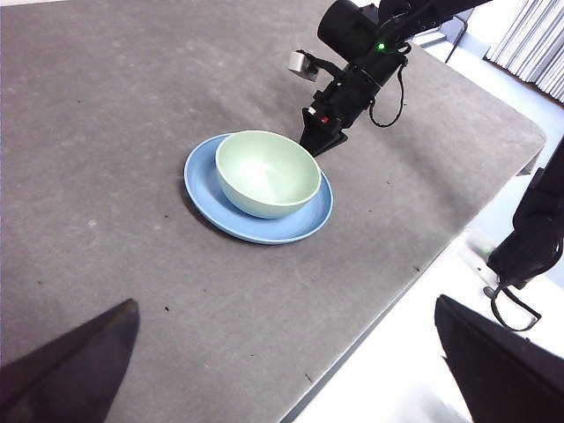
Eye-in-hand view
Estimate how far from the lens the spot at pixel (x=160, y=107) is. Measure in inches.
24.4 in from the camera.
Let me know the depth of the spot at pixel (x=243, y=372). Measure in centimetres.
Approximately 38.7 cm.
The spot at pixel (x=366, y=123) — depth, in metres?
The depth is 0.736 m.
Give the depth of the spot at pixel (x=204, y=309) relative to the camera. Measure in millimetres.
Approximately 418 mm.
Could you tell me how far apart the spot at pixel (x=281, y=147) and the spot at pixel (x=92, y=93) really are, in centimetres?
Somewhere around 29.9 cm.
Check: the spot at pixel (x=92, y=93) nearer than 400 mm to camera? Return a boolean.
False
